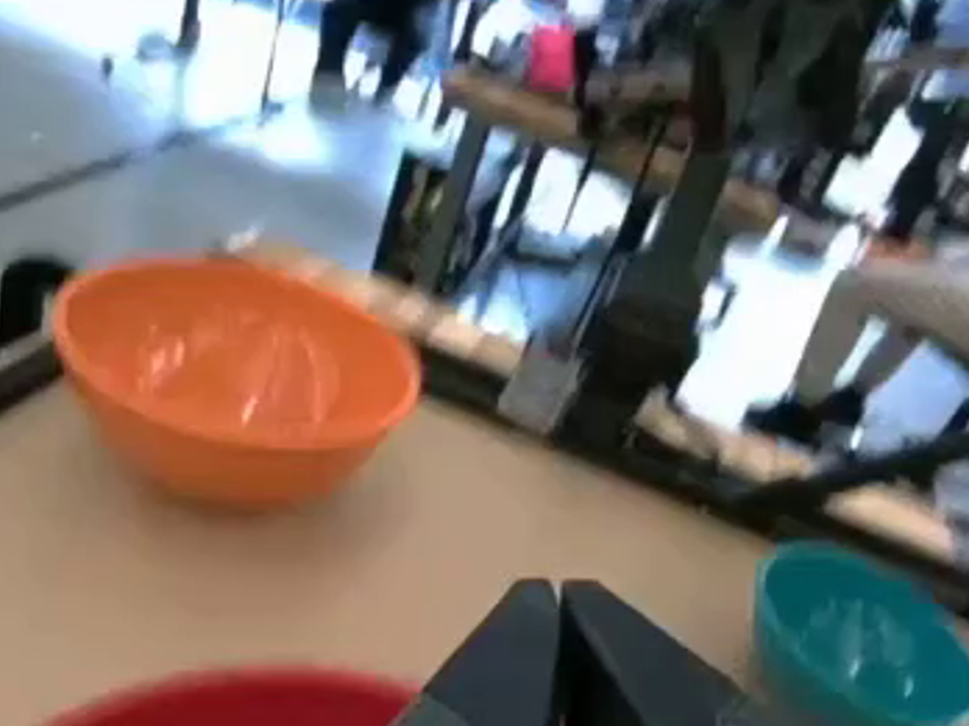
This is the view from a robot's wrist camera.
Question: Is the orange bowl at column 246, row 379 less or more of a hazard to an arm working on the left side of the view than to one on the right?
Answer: More

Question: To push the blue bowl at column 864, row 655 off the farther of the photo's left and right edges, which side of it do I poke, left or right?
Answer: Right

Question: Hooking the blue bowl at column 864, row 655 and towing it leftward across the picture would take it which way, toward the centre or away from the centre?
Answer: Toward the centre

